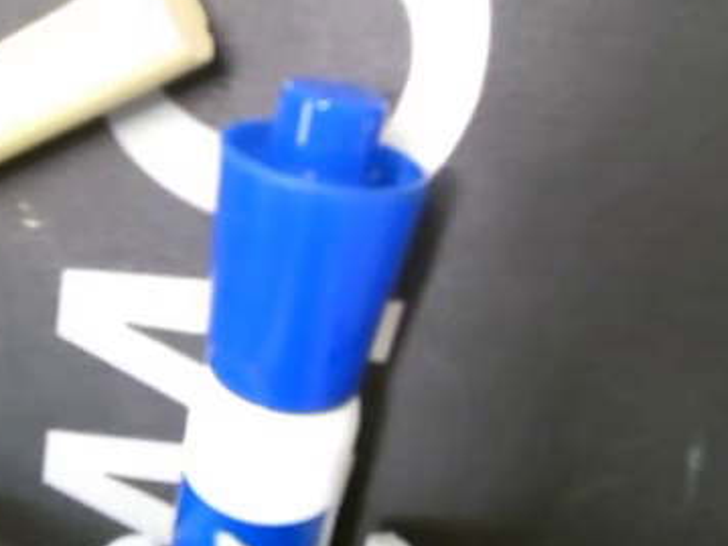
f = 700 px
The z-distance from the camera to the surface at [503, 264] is 2.8 in.
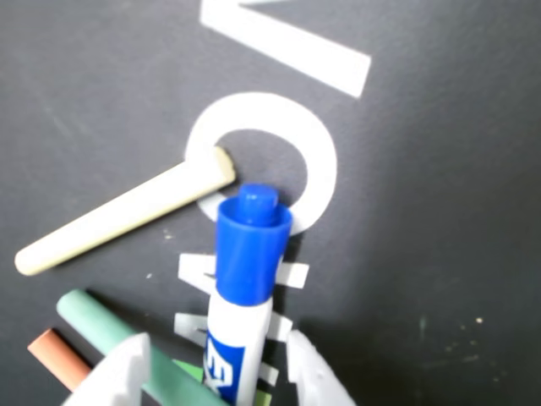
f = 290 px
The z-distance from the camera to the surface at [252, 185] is 2.7 in.
